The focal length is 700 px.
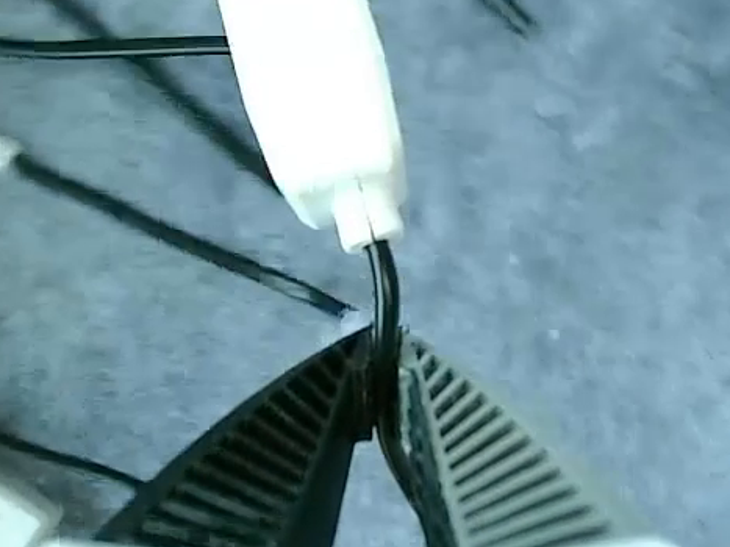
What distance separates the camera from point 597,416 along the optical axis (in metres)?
0.239

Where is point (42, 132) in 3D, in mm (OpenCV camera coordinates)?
(-102, -45, 232)

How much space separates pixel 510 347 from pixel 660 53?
0.335 ft

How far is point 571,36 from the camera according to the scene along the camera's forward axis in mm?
194

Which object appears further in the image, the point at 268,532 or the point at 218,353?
the point at 218,353

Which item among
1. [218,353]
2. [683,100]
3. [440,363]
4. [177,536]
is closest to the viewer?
[177,536]

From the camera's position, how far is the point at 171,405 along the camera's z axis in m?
0.265

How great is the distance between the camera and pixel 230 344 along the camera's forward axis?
25.1 cm

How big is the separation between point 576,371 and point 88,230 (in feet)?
0.556

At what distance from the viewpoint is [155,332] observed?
0.254 m

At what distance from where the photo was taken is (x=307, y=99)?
4.65 inches

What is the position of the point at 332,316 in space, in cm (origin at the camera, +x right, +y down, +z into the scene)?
(-1.1, 1.5, 24.1)

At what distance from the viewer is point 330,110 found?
0.386ft

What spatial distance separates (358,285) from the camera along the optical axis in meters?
0.235

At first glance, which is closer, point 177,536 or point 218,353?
point 177,536

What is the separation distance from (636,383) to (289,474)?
6.61 inches

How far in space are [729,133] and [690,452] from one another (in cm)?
11.0

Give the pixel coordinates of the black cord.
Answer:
[383,289]
